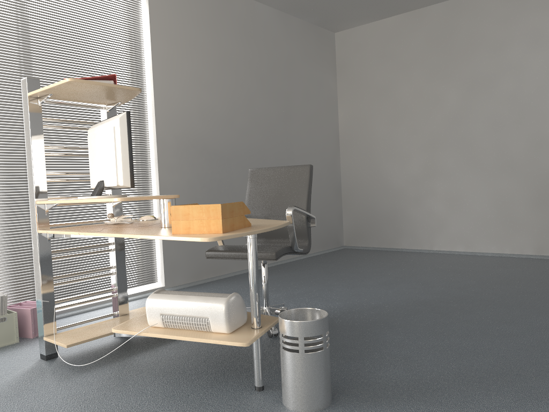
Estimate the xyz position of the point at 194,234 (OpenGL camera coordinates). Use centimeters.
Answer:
(-32, -11, -190)

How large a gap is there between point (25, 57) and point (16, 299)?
1756 mm

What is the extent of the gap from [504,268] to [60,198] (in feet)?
13.2

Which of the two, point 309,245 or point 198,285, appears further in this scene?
point 198,285

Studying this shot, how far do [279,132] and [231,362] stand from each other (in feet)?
11.7

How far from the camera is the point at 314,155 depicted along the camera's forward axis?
618 centimetres

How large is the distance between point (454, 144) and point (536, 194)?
1.05 metres

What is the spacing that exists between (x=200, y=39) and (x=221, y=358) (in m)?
3.27

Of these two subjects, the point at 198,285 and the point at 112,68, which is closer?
the point at 112,68

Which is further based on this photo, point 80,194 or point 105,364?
point 80,194

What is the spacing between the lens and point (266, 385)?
2176mm

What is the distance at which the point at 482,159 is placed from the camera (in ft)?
17.9

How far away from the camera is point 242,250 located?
9.26ft

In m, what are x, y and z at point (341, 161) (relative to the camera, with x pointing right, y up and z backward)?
(0.93, 0.63, -6.64)

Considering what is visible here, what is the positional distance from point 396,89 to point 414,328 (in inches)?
155

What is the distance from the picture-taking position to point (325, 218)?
635cm

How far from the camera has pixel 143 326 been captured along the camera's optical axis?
2.22m

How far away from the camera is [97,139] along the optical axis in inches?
98.9

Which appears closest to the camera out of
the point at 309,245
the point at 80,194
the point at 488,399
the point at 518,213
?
the point at 488,399

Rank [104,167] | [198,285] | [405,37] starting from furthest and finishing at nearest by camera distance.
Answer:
[405,37] > [198,285] > [104,167]

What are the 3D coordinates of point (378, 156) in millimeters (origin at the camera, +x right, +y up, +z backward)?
(1370, 648, -6281)

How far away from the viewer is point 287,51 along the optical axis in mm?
5758

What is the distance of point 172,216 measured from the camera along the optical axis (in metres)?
1.93
